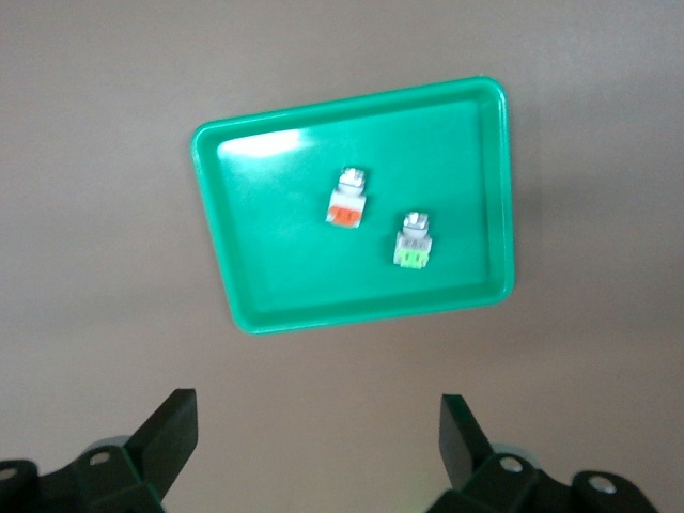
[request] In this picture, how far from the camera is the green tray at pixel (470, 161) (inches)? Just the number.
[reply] 18.3
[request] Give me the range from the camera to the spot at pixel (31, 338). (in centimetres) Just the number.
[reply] 54.2
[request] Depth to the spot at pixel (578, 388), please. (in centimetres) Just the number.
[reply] 55.1
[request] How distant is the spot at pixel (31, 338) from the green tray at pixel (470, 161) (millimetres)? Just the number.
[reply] 601
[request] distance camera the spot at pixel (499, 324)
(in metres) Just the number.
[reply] 0.526
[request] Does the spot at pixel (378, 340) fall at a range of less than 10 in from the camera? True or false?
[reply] False
